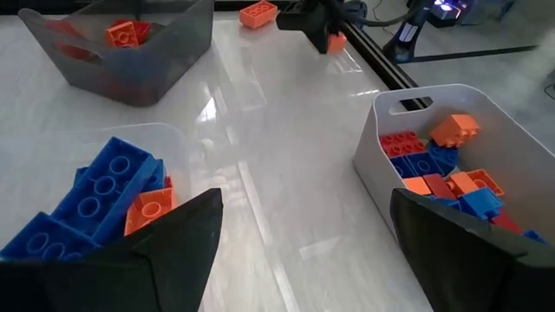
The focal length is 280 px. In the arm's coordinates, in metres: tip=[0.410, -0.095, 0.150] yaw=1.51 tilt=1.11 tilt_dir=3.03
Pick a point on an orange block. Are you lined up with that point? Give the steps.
Orange block: pixel (457, 129)
Where the gripper would land if lowered straight down: (268, 310)
Error right in the picture ≈ 0.188 m
Error up in the picture ≈ 0.162 m
Picture right, in the arm's axes = (cos(yaw), sin(yaw)) = (cos(1.51), sin(1.51)) = (0.061, 0.998)
Picture up, in the arm's axes = (-sin(yaw), cos(yaw)) = (-0.998, 0.061)
Move = error right × picture right + error up × picture up = 0.188 × (0.061, 0.998) + 0.162 × (-0.998, 0.061) = (-0.150, 0.198) m
Goal = tip + move = (0.410, -0.095) + (-0.150, 0.198) = (0.260, 0.103) m
Length of the move = √((-0.150)² + 0.198²) = 0.248 m
Lined up (within 0.02 m)? 0.248 ≥ 0.02, so no
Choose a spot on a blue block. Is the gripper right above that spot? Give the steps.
Blue block: pixel (91, 209)
Where the gripper would land if lowered straight down: (268, 310)
Error right in the picture ≈ -0.126 m
Error up in the picture ≈ 0.038 m
Picture right, in the arm's axes = (cos(yaw), sin(yaw)) = (cos(1.51), sin(1.51)) = (0.061, 0.998)
Picture up, in the arm's axes = (-sin(yaw), cos(yaw)) = (-0.998, 0.061)
Move = error right × picture right + error up × picture up = -0.126 × (0.061, 0.998) + 0.038 × (-0.998, 0.061) = (-0.046, -0.123) m
Goal = tip + move = (0.410, -0.095) + (-0.046, -0.123) = (0.364, -0.218) m
Length of the move = √((-0.046)² + (-0.123)²) = 0.131 m
Lined up (within 0.02 m)? 0.131 ≥ 0.02, so no
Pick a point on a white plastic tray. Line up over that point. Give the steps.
White plastic tray: pixel (504, 151)
Where the gripper would land if lowered straight down: (268, 310)
Error right in the picture ≈ 0.226 m
Error up in the picture ≈ 0.136 m
Picture right, in the arm's axes = (cos(yaw), sin(yaw)) = (cos(1.51), sin(1.51)) = (0.061, 0.998)
Picture up, in the arm's axes = (-sin(yaw), cos(yaw)) = (-0.998, 0.061)
Move = error right × picture right + error up × picture up = 0.226 × (0.061, 0.998) + 0.136 × (-0.998, 0.061) = (-0.122, 0.234) m
Goal = tip + move = (0.410, -0.095) + (-0.122, 0.234) = (0.288, 0.139) m
Length of the move = √((-0.122)² + 0.234²) = 0.264 m
Lined up before moving (within 0.02 m)? 0.264 ≥ 0.02, so no
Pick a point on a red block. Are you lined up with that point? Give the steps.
Red block: pixel (438, 186)
Where the gripper would land if lowered straight down: (268, 310)
Error right in the picture ≈ 0.157 m
Error up in the picture ≈ 0.104 m
Picture right, in the arm's axes = (cos(yaw), sin(yaw)) = (cos(1.51), sin(1.51)) = (0.061, 0.998)
Picture up, in the arm's axes = (-sin(yaw), cos(yaw)) = (-0.998, 0.061)
Move = error right × picture right + error up × picture up = 0.157 × (0.061, 0.998) + 0.104 × (-0.998, 0.061) = (-0.094, 0.163) m
Goal = tip + move = (0.410, -0.095) + (-0.094, 0.163) = (0.316, 0.068) m
Length of the move = √((-0.094)² + 0.163²) = 0.188 m
Lined up (within 0.02 m)? 0.188 ≥ 0.02, so no
